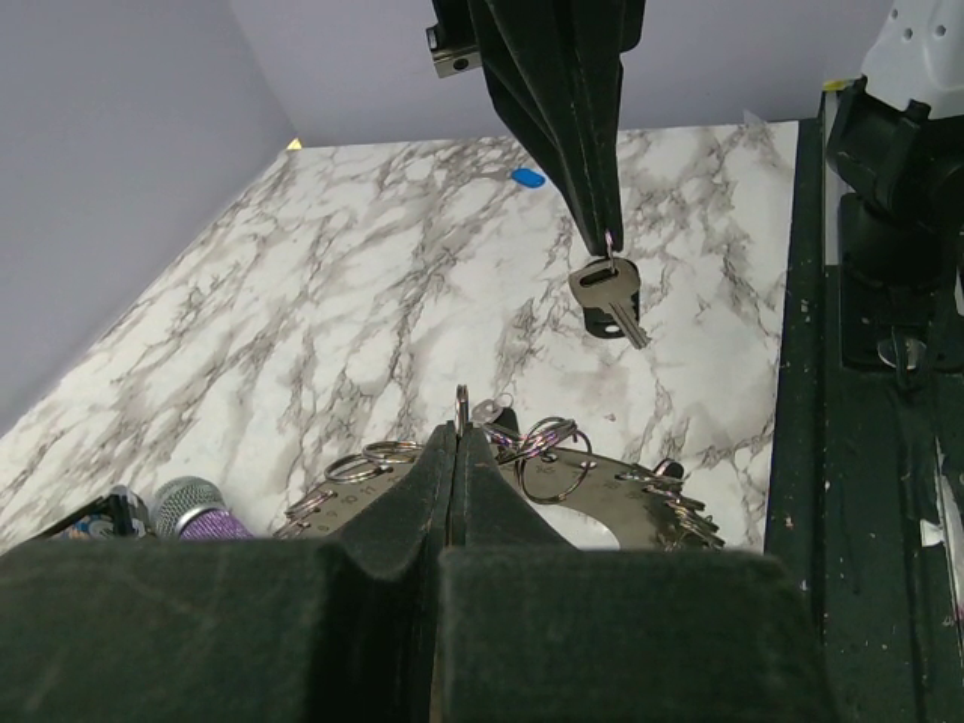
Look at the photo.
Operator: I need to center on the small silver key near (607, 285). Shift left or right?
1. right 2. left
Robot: 1.
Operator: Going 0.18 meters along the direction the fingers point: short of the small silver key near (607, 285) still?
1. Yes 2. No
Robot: 2.
